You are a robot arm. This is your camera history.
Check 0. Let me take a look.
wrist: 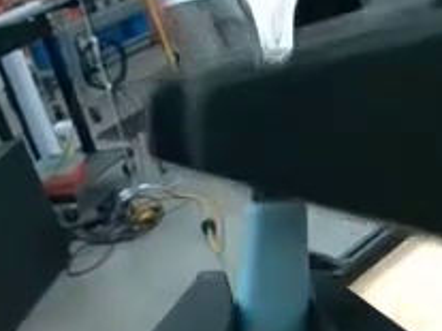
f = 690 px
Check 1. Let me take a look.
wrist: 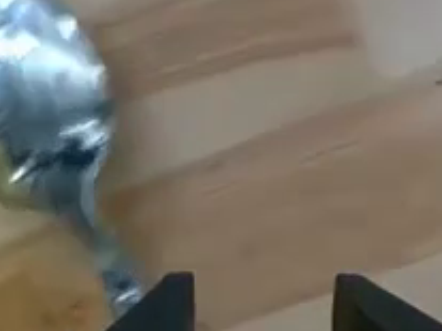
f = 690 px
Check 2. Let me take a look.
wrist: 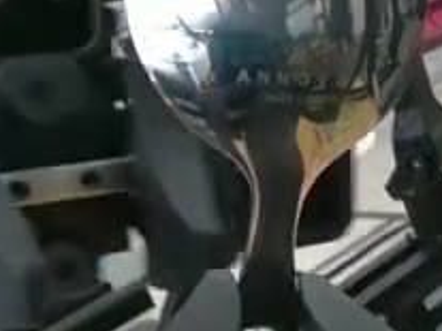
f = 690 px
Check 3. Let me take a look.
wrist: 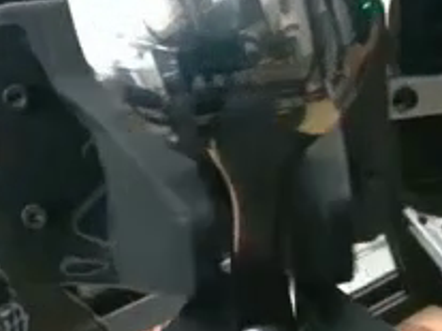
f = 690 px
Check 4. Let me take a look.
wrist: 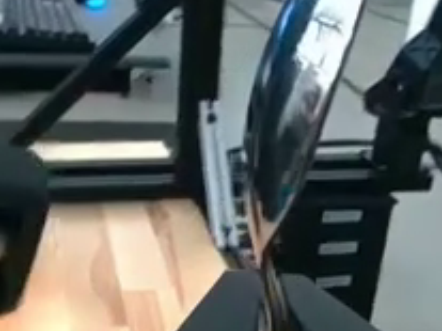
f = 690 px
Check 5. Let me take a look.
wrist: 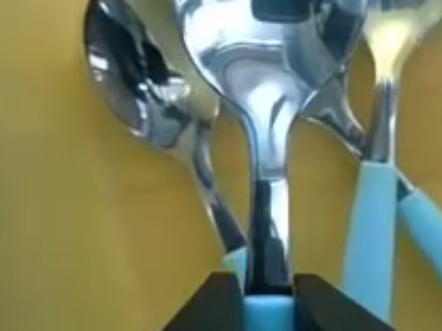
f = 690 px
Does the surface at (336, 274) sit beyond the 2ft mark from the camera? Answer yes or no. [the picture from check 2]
Yes
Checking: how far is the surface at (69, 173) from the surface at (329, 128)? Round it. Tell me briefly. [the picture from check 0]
Roughly 11ft in a straight line.
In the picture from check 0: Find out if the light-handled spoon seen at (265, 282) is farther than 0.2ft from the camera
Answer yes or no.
Yes
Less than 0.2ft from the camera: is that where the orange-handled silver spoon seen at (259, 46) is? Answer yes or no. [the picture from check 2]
No
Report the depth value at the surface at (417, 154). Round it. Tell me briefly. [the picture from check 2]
It's about 3ft away.
